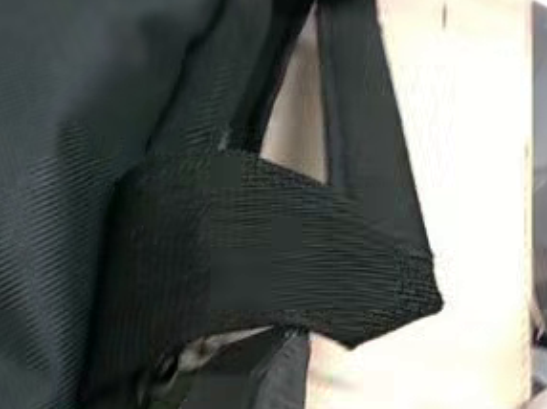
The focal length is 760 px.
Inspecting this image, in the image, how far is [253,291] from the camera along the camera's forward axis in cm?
10.9

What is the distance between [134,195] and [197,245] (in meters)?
0.01

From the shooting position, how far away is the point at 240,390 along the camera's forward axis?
0.08m

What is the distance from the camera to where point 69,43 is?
0.419 ft

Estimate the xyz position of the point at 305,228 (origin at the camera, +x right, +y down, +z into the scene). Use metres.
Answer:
(0.005, 0.004, 0.117)

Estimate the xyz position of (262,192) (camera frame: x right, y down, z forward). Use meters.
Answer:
(-0.001, -0.002, 0.119)

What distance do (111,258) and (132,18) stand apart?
0.155 feet

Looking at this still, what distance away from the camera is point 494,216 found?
21.0 cm

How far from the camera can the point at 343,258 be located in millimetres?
115

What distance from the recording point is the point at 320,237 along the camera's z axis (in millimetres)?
117

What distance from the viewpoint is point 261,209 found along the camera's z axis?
4.63 inches

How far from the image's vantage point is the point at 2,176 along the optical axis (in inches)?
4.30

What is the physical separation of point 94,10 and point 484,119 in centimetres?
13.3

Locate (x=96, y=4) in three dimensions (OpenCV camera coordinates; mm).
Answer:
(-29, -33, 136)

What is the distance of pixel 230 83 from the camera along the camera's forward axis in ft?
0.51
